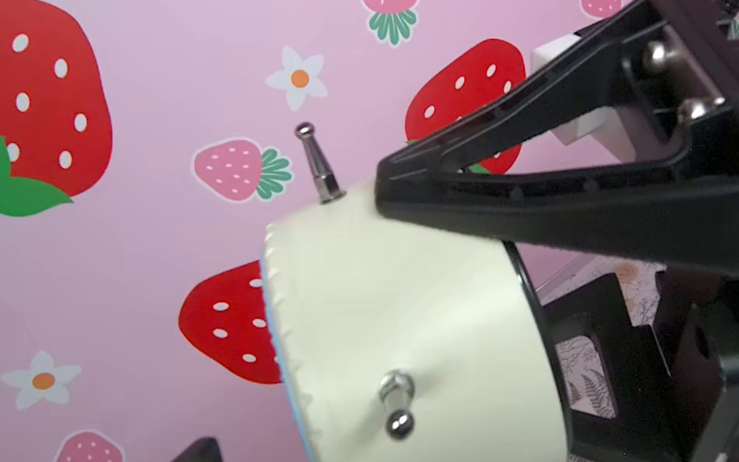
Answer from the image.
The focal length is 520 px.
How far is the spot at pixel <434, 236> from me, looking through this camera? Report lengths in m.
Approximately 0.123 m.
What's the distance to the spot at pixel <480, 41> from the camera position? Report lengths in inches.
Approximately 23.5 in.
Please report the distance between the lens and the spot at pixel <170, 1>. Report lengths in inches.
Approximately 19.7 in.
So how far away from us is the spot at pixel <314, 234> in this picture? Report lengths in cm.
Approximately 13.2 cm.
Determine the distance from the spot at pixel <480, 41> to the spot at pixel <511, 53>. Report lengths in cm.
Approximately 4.6 cm.
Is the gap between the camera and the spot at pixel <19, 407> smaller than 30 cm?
No.
